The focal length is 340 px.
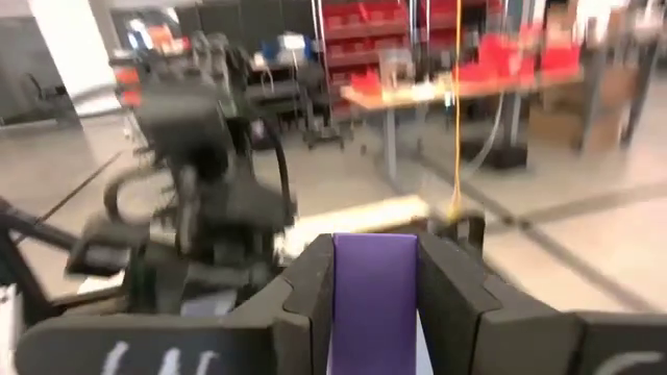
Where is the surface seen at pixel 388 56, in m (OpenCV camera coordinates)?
(0.404, -1.011, 2.557)

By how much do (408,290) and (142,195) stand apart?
336.9cm

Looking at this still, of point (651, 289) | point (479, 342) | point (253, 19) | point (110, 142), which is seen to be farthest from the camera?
point (110, 142)

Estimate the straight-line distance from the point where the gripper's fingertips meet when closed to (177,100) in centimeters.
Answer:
20.5

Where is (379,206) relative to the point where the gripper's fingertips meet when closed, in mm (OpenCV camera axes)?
(95, 22, 688)

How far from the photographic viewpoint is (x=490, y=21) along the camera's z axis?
3904 mm

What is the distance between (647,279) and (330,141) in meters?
3.030

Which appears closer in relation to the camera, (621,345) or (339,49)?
(621,345)

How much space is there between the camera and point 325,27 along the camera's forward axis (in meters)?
3.869

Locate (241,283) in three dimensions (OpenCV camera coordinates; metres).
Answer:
(-0.075, 0.075, 0.268)

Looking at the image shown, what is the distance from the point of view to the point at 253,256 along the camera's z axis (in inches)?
10.89

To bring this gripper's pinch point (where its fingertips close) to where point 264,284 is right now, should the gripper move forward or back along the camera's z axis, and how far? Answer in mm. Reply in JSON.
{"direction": "forward", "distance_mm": 168}

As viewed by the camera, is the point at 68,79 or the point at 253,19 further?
the point at 68,79

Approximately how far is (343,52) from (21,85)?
14.924 feet

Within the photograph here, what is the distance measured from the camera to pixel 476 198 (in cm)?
247.7

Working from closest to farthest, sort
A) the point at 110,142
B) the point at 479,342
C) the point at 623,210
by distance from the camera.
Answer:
the point at 479,342
the point at 623,210
the point at 110,142

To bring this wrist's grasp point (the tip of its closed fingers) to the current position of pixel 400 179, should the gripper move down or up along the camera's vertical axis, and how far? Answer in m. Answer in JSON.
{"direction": "up", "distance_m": 0.104}

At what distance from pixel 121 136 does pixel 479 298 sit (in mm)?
5624

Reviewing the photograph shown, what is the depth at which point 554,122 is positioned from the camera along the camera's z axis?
317.7 cm

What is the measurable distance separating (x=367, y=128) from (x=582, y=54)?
2.233 m

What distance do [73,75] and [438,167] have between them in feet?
16.433

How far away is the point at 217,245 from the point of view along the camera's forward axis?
259mm

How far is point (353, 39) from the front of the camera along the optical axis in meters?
3.931

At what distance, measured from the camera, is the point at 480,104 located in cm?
401.7

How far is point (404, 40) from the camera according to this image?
13.333 ft

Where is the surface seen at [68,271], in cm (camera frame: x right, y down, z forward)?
(-17.4, 5.3, 21.7)

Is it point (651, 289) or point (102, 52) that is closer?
point (651, 289)
